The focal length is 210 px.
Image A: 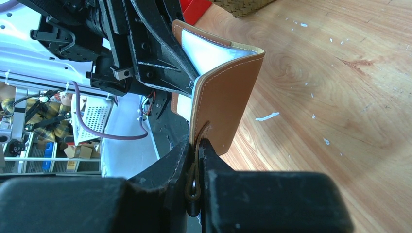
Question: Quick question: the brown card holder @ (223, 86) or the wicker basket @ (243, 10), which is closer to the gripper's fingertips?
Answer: brown card holder

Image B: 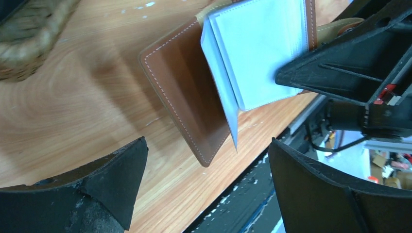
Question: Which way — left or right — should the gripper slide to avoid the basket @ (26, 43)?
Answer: right

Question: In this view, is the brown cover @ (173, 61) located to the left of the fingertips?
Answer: Yes

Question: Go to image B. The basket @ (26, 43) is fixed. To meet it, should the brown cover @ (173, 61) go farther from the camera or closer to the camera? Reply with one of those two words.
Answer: closer

